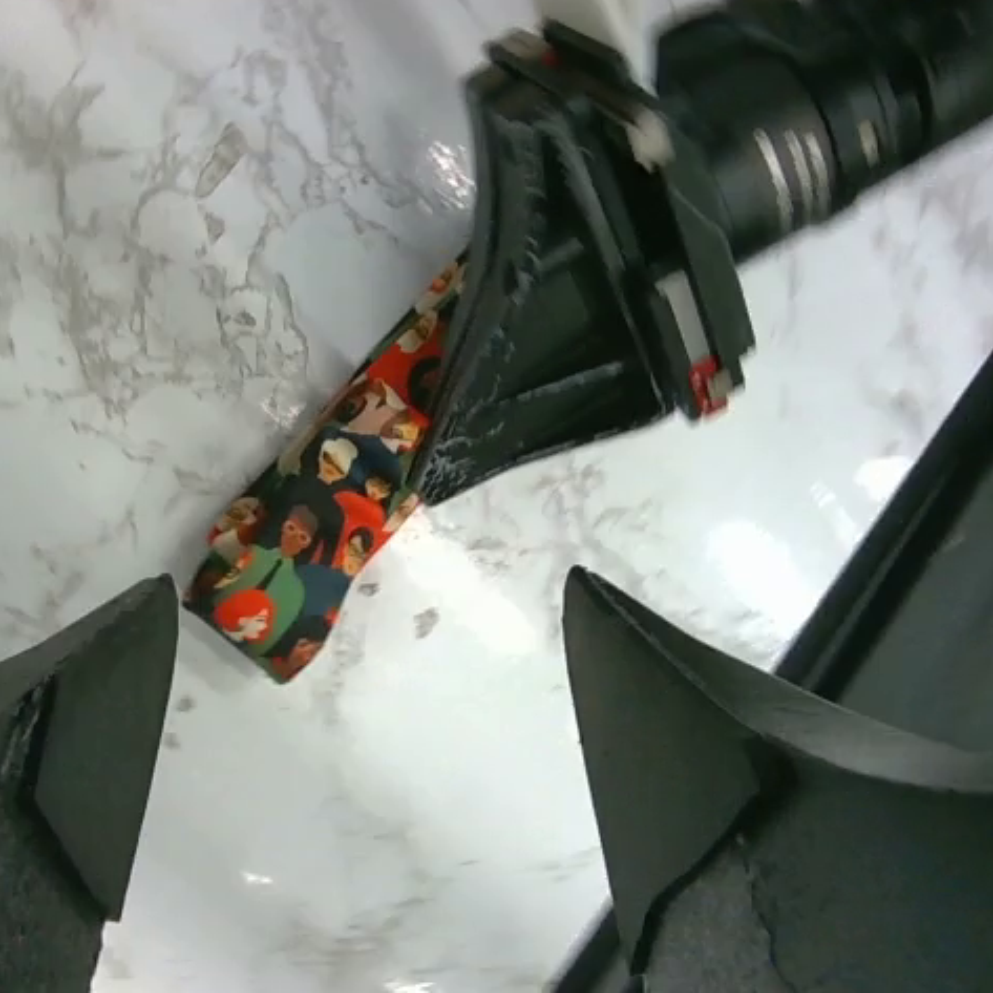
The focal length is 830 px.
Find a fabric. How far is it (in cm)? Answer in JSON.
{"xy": [292, 542], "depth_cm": 24.2}
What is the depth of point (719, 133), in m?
0.195
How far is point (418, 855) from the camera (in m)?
0.290
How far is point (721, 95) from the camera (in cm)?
19.7
